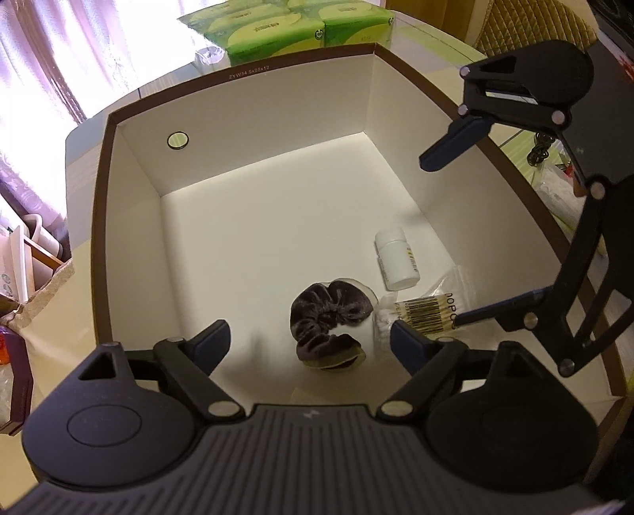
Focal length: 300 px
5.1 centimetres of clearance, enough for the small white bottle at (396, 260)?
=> yes
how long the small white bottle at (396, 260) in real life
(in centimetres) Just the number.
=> 5.2
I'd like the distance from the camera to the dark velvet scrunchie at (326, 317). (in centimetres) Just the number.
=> 19.3
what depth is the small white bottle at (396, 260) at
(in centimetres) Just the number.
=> 22.0
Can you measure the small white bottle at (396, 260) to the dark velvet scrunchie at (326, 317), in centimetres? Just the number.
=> 7.2
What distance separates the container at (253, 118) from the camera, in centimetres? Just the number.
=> 24.6
